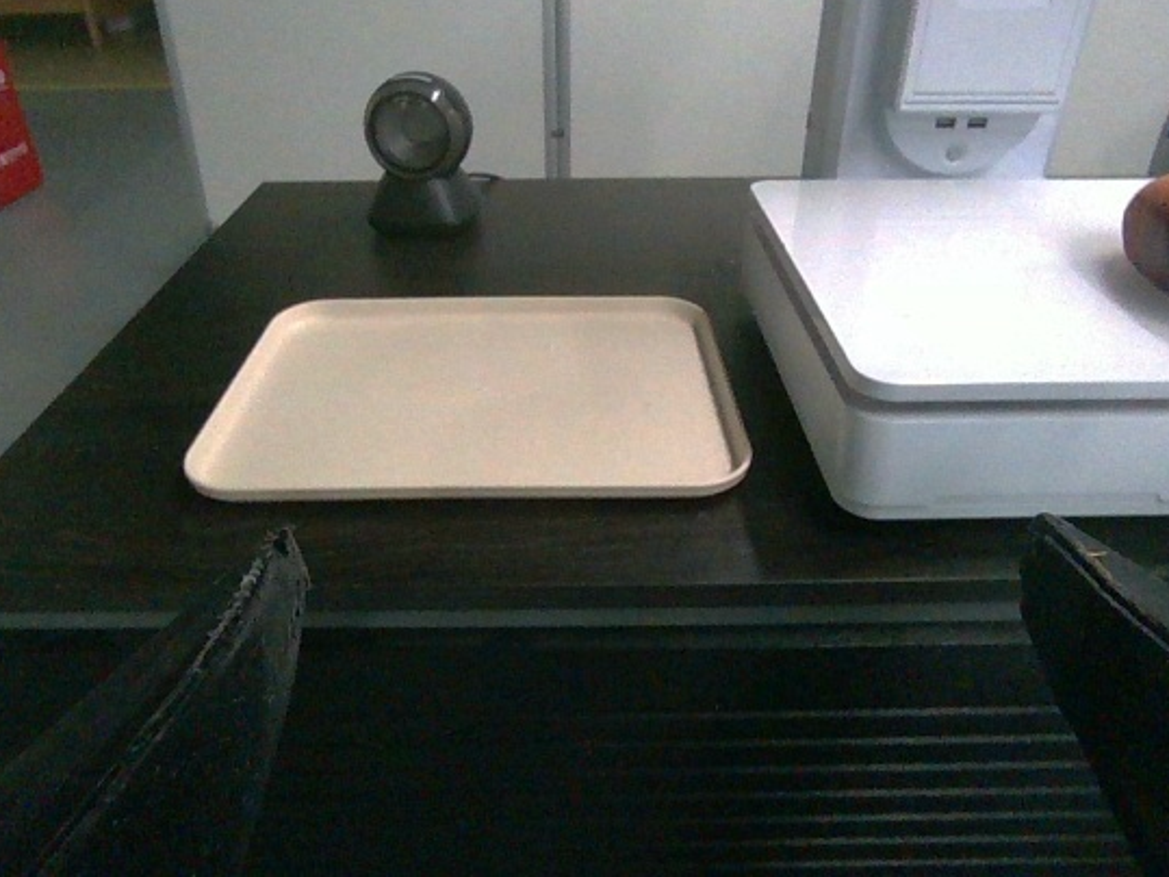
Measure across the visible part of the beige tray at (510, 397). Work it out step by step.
Physical size ≈ 29.7 cm
Edge pixels: (221, 401), (731, 395)
Apparent size = √((731 − 221)² + (401 − 395)²) = 510 px
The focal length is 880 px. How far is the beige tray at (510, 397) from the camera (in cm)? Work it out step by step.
Depth = focal length × physical size / apparent size = 880 × 29.7 / 510 = 51.2 cm
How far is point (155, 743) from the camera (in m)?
0.071
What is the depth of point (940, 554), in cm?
40.6
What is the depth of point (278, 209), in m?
0.808
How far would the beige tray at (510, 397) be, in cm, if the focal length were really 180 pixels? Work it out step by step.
Depth = focal length × physical size / apparent size = 180 × 29.7 / 510 = 10.5 cm
